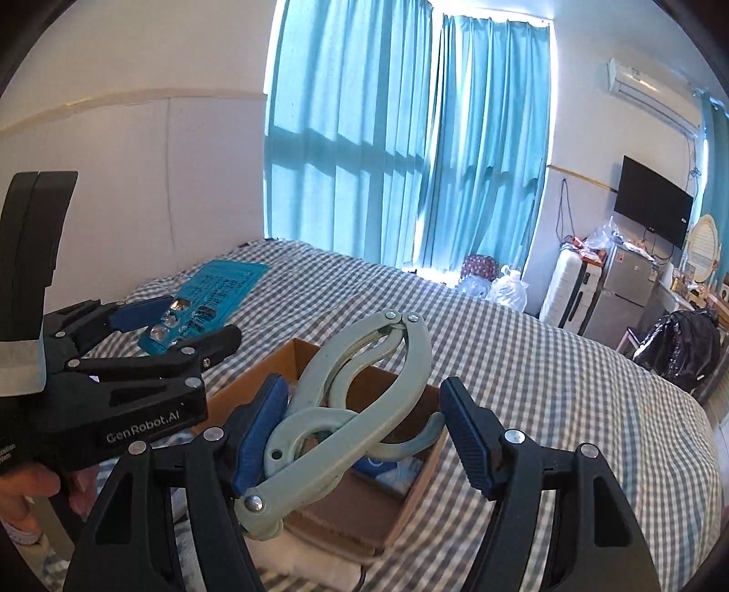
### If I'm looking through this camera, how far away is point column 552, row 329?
Approximately 515 mm.

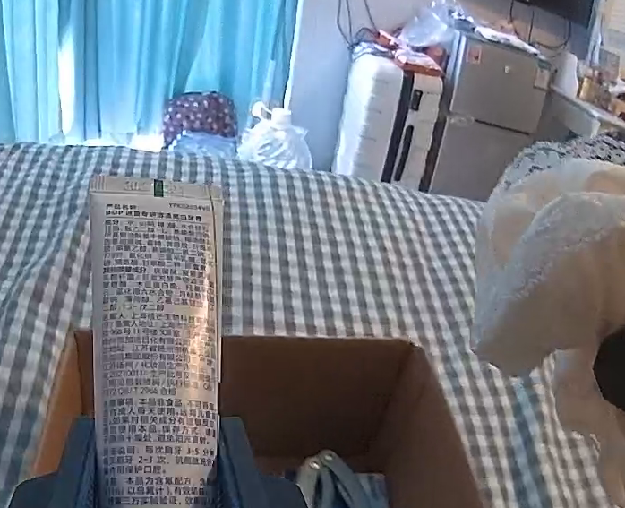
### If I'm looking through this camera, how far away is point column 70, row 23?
Approximately 1950 mm.

